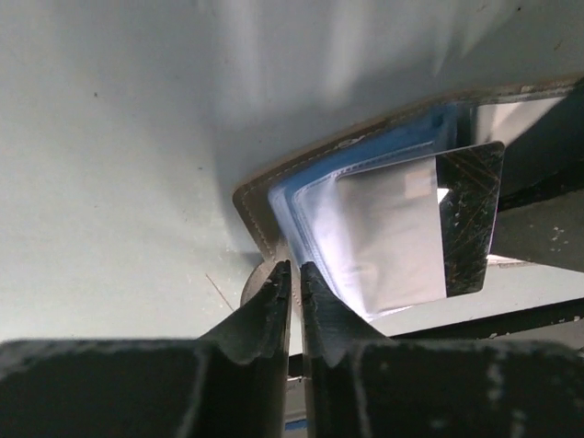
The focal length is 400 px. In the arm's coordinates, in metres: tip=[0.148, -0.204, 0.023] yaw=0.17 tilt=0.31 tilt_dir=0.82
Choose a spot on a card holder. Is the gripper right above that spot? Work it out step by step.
Card holder: pixel (248, 207)
Going straight down, the gripper lands at: (287, 249)
Offset right in the picture ≈ -0.013 m
Offset up in the picture ≈ 0.023 m
Picture right, in the arm's axes = (cos(yaw), sin(yaw)) = (cos(0.17), sin(0.17)) = (0.986, 0.169)
Picture up, in the arm's axes = (-sin(yaw), cos(yaw)) = (-0.169, 0.986)
Move = offset right * picture right + offset up * picture up = -0.013 * (0.986, 0.169) + 0.023 * (-0.169, 0.986) = (-0.017, 0.020) m
New position = tip + move = (0.148, -0.204) + (-0.017, 0.020) = (0.131, -0.184) m
Distance to move = sqrt((-0.017)^2 + 0.020^2) = 0.026 m
Lined up (within 0.02 m)? 0.026 >= 0.02, so no
